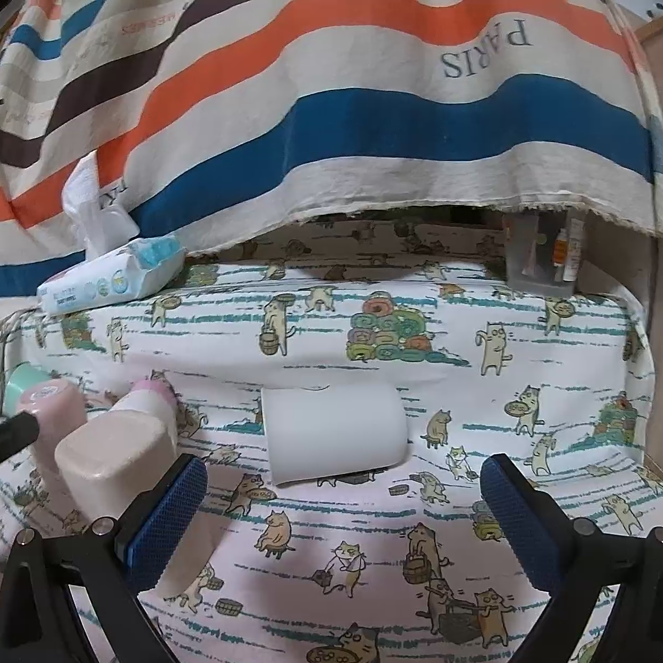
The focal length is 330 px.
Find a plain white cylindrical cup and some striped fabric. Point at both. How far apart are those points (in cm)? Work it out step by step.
Plain white cylindrical cup: at (334, 430), depth ≈ 23.8 cm
Striped fabric: at (231, 121), depth ≈ 26.5 cm
Difference in the image plane ≈ 32.5 cm
Depth difference = 26.5 - 23.8 = 2.7 cm
Total distance = sqrt(difference in the image plane^2 + depth difference^2) = sqrt(32.5^2 + 2.7^2) = 32.6 cm
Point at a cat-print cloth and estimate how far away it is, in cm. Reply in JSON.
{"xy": [379, 582], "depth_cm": 16.8}
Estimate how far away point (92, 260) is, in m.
0.297
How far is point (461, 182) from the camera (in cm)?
26.9
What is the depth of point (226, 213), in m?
0.329
